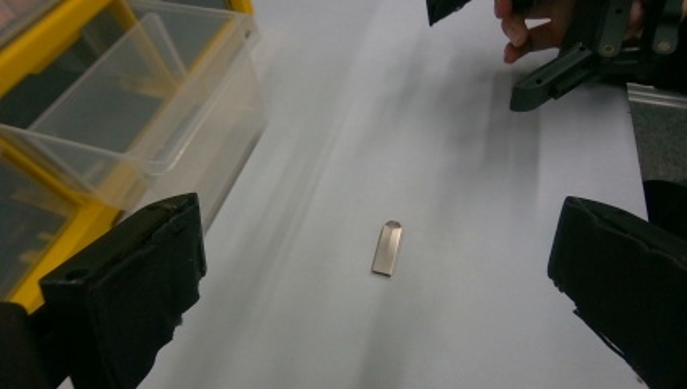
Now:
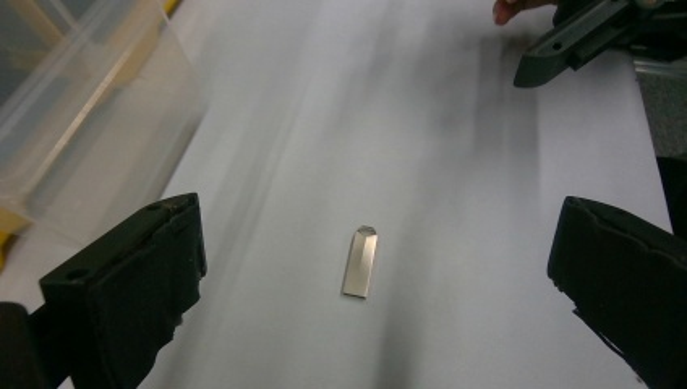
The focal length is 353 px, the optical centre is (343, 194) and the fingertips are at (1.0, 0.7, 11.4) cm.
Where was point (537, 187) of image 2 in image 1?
[536, 195]
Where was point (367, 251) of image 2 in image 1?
[393, 240]
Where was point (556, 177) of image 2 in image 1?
[554, 188]
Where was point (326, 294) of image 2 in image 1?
[359, 271]
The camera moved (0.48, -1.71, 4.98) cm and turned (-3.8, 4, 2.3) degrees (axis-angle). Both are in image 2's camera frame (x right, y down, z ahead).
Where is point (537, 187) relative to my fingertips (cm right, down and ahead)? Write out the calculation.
In image 1: (536, 195)
Lens distortion: small
Without the rotation = (536, 195) rotated by (3.8, -4, -2.3) degrees = (505, 165)
Shift in x = 505 - 537 = -32 px
Pixels from centre = 505 - 343 = 162 px
Depth = (focal length * move right - pixels from centre * move ahead) / shift = (353 * 0.48 - 162 * 4.98) / (-32) = (169.44 - 806.76) / (-32) = -637.32 / (-32) = 19.9 cm
Right of the camera = (x - centre x) * depth / focal length = (537 - 343) * 19.9 / 353 = 10.9 cm
Down from the camera = (y - centre y) * depth / focal length = (187 - 194) * 19.9 / 353 = -0.4 cm
From the fingertips = (right, down, depth) - fingertips = (10.9, -0.4, 19.9) - (1.0, 0.7, 11.4) = (9.9, -1.1, 8.5) cm
Between the fingers? no
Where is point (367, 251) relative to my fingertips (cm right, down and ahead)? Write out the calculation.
In image 1: (393, 240)
Lens distortion: small
Without the rotation = (393, 240) rotated by (3.8, -4, -2.3) degrees = (369, 215)
Shift in y = 215 - 251 = -36 px
Pixels from centre = 215 - 194 = 21 px
Depth = (focal length * move down - pixels from centre * move ahead) / shift = (353 * (-1.71) - 21 * 4.98) / (-36) = (-603.63 - 104.58) / (-36) = -708.21 / (-36) = 19.7 cm
Right of the camera = (x - centre x) * depth / focal length = (367 - 343) * 19.7 / 353 = 1.3 cm
Down from the camera = (y - centre y) * depth / focal length = (251 - 194) * 19.7 / 353 = 3.2 cm
From the fingertips = (right, down, depth) - fingertips = (1.3, 3.2, 19.7) - (1.0, 0.7, 11.4) = (0.3, 2.5, 8.3) cm
Between the fingers? no
